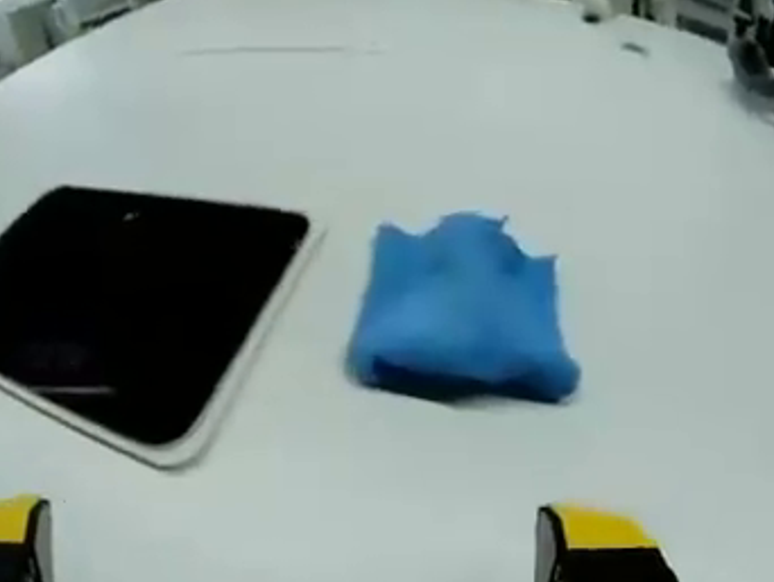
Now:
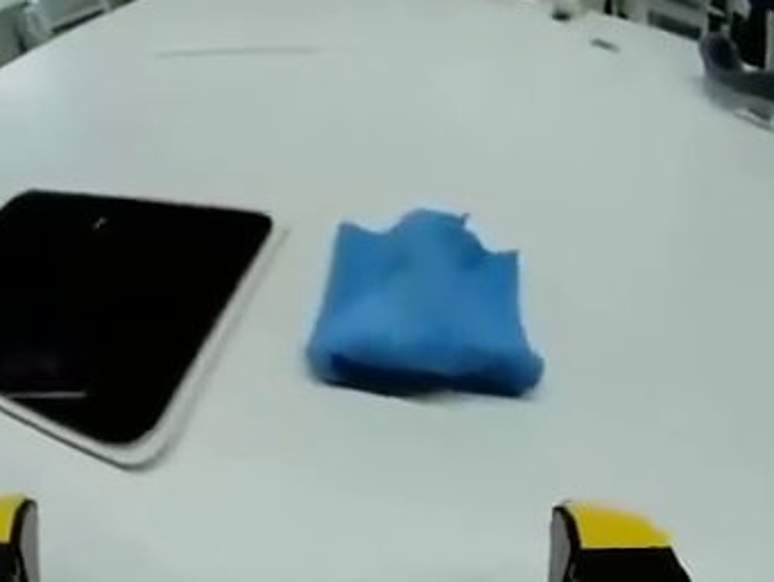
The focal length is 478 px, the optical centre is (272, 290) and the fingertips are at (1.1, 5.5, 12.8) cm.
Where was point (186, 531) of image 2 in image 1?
[219, 531]
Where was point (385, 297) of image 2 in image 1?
[426, 300]
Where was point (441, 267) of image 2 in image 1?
[481, 271]
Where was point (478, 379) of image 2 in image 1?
[517, 384]
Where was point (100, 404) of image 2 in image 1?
[135, 402]
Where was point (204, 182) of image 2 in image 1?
[239, 180]
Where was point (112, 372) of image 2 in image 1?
[147, 370]
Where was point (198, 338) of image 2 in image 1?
[236, 338]
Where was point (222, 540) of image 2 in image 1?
[256, 541]
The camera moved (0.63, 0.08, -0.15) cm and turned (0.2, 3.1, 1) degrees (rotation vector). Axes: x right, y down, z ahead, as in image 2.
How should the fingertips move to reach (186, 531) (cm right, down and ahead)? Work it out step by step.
Match in image 1: (219, 531)
Lens distortion: too large to triangulate
Estimated depth ≈ 16.0 cm
Right of the camera ≈ -3.2 cm
Down from the camera ≈ 9.0 cm
From the fingertips = (right, down, depth) − fingertips = (-3.2, 9.0, 16.0) − (1.1, 5.5, 12.8) = (-4.3, 3.5, 3.2) cm
Between the fingers? no
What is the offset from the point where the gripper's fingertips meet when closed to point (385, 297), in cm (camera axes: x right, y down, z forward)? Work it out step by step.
Match in image 1: (426, 300)
Lens distortion: too large to triangulate
Estimated depth ≈ 20.1 cm
Right of the camera = (x − centre x) × depth ÷ focal length = (385 − 272) × 20.1 ÷ 478 = 4.8 cm
Down from the camera = (y − centre y) × depth ÷ focal length = (297 − 290) × 20.1 ÷ 478 = 0.3 cm
From the fingertips = (right, down, depth) − fingertips = (4.8, 0.3, 20.1) − (1.1, 5.5, 12.8) = (3.7, -5.2, 7.3) cm
Between the fingers? no
